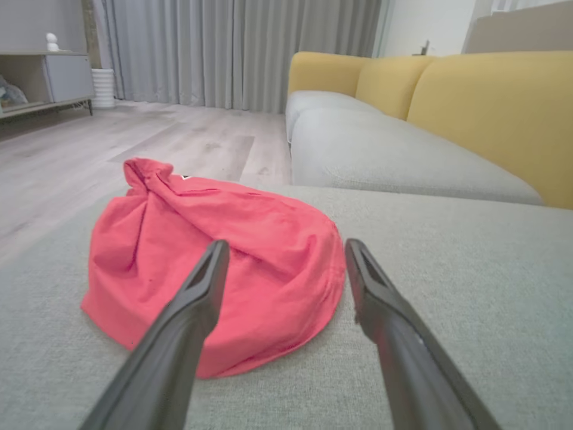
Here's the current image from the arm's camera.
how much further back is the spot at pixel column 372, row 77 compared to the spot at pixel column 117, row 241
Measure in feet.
6.6ft, approximately.

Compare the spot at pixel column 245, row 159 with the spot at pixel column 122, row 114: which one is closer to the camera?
The spot at pixel column 245, row 159 is nearer the lens.

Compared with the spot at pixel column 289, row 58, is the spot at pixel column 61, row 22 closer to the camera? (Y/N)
Y.

